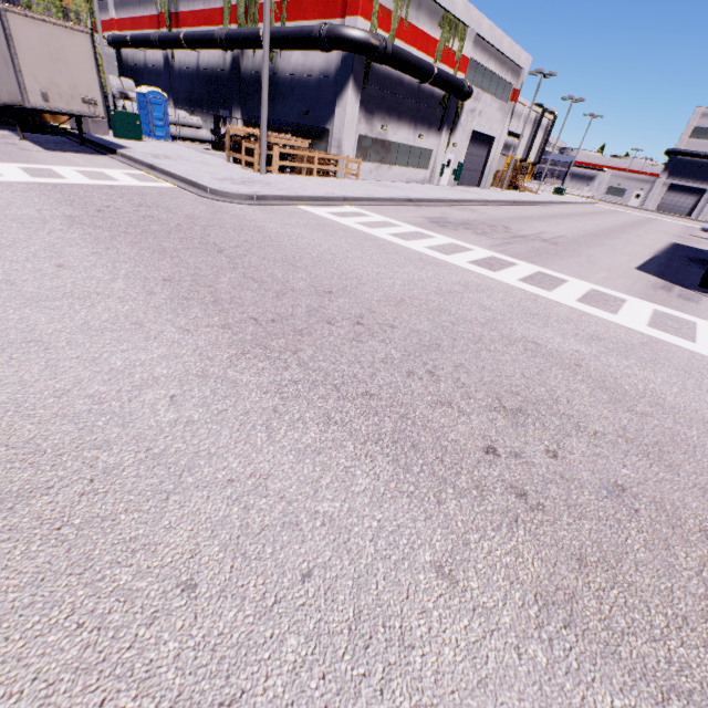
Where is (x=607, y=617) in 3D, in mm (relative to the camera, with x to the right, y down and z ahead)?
(1612, 1675, 2248)

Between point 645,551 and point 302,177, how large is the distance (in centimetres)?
1937

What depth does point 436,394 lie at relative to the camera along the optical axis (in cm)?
405

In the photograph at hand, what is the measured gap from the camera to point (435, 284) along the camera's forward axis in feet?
24.5

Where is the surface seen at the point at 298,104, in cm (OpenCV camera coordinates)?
(-360, -1608, 2281)

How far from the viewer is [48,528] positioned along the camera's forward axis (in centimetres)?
217

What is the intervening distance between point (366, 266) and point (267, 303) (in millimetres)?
3158

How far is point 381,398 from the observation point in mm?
3814

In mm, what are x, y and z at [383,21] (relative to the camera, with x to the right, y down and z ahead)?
(1625, -18429, 19625)

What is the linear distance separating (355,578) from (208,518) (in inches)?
41.2

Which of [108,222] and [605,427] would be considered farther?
[108,222]

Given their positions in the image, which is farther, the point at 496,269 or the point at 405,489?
the point at 496,269

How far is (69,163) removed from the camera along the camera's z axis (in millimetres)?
12648

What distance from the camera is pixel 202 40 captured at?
2500cm

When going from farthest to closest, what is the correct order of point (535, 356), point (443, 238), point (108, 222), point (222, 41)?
point (222, 41) > point (443, 238) > point (108, 222) > point (535, 356)

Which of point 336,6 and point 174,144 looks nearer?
point 336,6

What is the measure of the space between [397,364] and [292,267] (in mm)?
3578

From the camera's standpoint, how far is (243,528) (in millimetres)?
2365

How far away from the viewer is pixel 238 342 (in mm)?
4316

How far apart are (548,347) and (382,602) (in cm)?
485

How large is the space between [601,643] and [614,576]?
541mm

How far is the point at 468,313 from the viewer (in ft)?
20.9

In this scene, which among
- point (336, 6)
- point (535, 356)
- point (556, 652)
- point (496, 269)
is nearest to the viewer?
point (556, 652)
